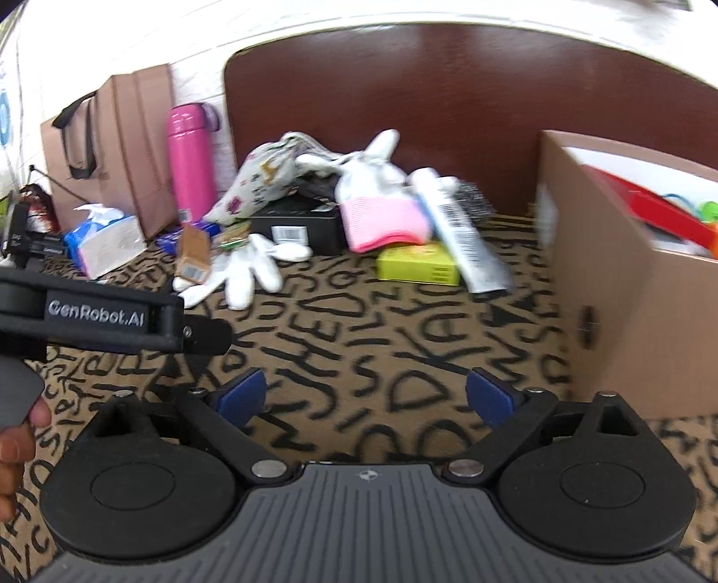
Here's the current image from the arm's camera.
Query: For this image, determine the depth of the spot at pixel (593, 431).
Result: 0.063 metres
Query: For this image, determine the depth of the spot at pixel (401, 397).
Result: 0.189 metres
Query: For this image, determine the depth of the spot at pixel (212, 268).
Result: 0.318 metres
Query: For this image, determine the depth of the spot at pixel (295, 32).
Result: 0.315 metres
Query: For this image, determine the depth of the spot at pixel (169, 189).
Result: 0.429 metres
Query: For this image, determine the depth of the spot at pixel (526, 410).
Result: 0.079 metres
